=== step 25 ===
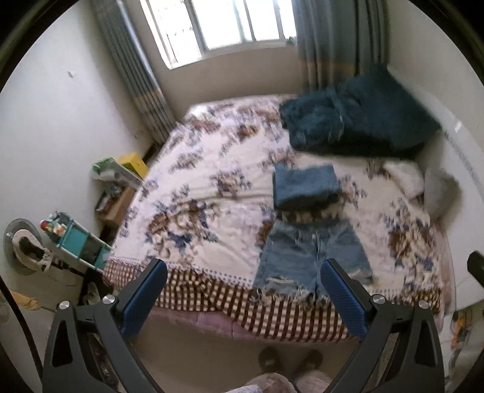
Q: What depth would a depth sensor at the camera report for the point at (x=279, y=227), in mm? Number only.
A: 726
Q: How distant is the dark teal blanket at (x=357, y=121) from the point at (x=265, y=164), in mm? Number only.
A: 612
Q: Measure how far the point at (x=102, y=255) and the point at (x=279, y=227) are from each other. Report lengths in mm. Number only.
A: 1376
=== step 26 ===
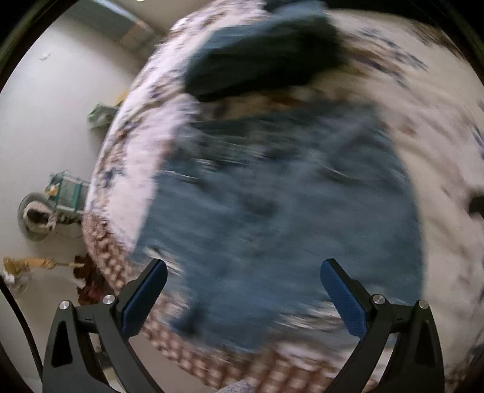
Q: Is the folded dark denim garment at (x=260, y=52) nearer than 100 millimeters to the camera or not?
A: no
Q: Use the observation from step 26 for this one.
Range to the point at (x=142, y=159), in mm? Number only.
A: 417
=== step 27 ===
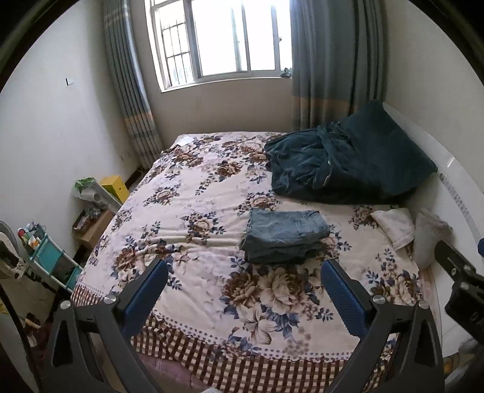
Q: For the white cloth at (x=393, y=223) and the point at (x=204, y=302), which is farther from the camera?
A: white cloth at (x=393, y=223)
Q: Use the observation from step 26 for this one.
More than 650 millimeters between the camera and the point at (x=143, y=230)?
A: no
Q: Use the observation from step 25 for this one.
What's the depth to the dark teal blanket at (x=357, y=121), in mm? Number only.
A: 843
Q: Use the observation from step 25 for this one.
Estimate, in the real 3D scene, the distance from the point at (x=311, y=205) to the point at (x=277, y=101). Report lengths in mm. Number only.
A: 1066
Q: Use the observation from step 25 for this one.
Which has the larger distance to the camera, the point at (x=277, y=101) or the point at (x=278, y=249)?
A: point at (x=277, y=101)
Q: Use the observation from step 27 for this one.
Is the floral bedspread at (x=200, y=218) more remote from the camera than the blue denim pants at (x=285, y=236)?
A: yes
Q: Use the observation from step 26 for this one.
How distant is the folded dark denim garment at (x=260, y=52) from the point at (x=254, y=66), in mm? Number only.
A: 32
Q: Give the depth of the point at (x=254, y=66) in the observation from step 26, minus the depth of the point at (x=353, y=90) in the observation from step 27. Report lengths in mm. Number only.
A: -960
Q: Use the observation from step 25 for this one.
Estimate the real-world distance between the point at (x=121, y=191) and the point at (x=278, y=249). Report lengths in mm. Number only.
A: 1579
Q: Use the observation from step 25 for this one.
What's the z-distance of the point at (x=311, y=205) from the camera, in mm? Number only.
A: 785
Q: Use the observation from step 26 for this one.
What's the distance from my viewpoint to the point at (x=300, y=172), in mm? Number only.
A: 220
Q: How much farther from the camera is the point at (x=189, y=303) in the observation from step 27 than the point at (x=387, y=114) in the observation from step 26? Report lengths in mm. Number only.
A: 416
